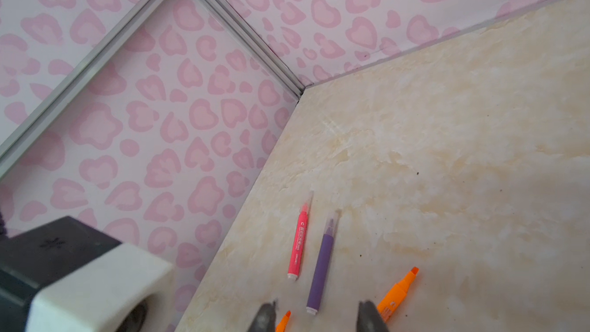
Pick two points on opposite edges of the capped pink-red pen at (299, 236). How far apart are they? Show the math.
Real size: about 12.5 cm
Edge pixels: (292, 277), (307, 198)
Size in pixels = sqrt((307 - 292)^2 + (277 - 198)^2) = 80 px
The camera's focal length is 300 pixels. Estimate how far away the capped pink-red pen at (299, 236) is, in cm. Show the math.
Distance from the camera = focal length * real size / size in pixels = 300 * 12.5 / 80 = 46.9 cm
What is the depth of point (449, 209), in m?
0.33
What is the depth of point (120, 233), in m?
0.62
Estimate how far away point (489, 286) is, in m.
0.27
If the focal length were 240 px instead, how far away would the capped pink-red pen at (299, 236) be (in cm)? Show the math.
Distance from the camera = focal length * real size / size in pixels = 240 * 12.5 / 80 = 37.5 cm
